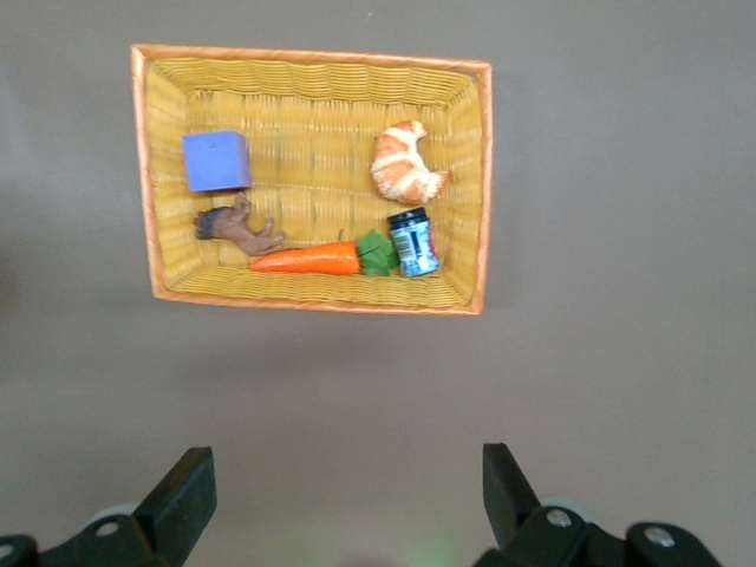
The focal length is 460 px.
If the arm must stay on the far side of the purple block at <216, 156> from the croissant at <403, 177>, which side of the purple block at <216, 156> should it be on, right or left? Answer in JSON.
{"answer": "left"}
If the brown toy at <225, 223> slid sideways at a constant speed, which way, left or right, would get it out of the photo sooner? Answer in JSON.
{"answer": "left"}
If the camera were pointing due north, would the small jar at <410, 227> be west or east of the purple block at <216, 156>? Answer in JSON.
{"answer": "east"}
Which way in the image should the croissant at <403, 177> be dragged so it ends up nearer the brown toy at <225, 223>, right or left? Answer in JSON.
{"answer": "left"}
